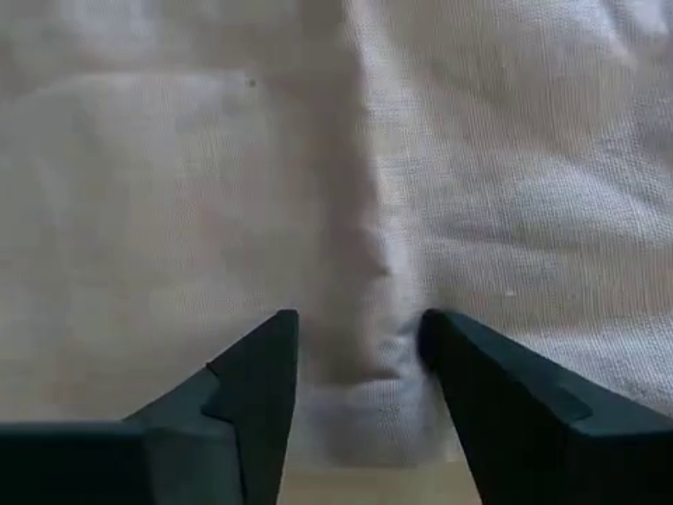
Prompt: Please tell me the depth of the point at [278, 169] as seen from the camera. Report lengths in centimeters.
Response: Maybe 10.7 centimetres.

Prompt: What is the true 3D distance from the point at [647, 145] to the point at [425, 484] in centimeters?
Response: 8.9 centimetres or so.

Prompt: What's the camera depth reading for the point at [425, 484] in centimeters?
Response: 10.3 centimetres or so.

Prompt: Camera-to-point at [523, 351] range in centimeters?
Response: Its depth is about 8.2 centimetres.

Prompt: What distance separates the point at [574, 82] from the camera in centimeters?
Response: Close to 9.7 centimetres.

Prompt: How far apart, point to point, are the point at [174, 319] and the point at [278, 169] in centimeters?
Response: 4.5 centimetres or so.

